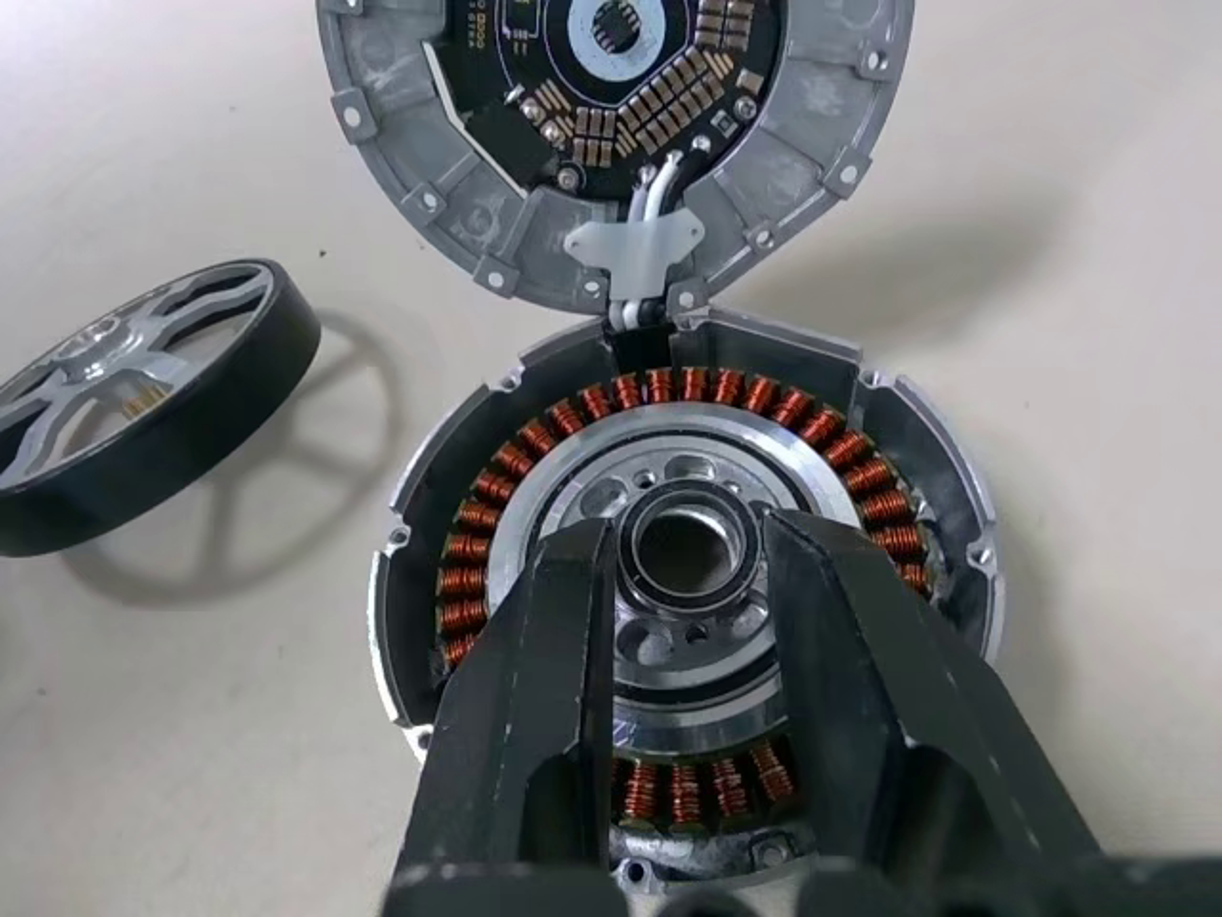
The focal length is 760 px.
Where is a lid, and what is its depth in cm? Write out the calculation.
Position in the image: (516, 123)
Endpoints: (365, 156), (869, 156)
Size in the image = 869 - 365 = 504 px
Real size ≈ 8.4 cm
Distance from the camera = focal length × real size / size in the image = 760 × 8.4 / 504 = 12.7 cm
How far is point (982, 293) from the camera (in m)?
0.167
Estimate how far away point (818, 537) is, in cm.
8.7
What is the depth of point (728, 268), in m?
0.136
